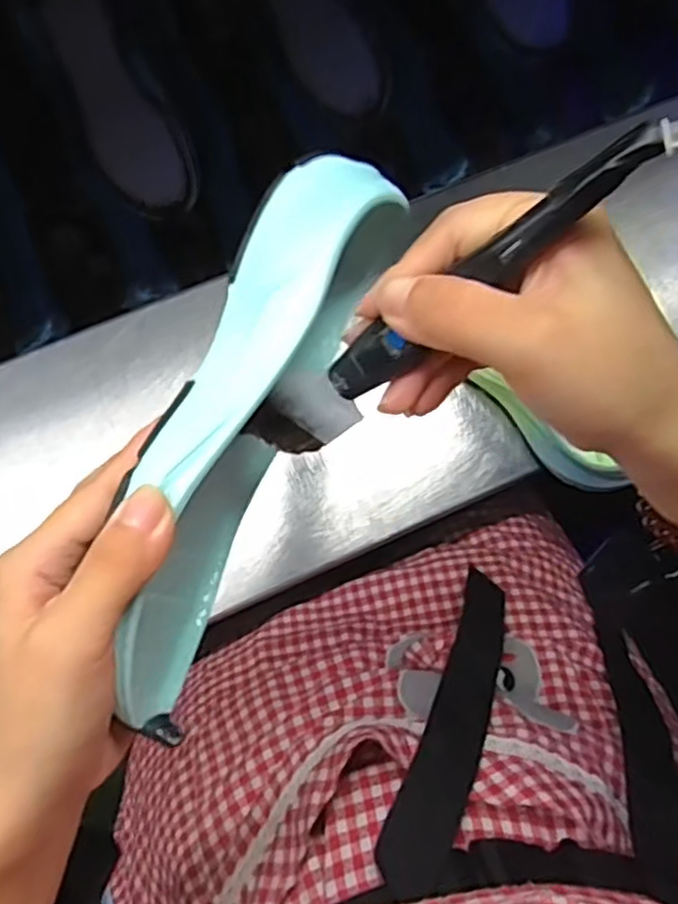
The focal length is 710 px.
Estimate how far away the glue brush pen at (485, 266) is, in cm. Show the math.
Opposite edges: (265, 441), (666, 143)
True size across the view ≈ 16.2 cm
Apparent size = √((666 - 265)² + (441 - 143)²) = 500 px
Depth = focal length · true size / apparent size = 710 · 16.2 / 500 = 23.0 cm
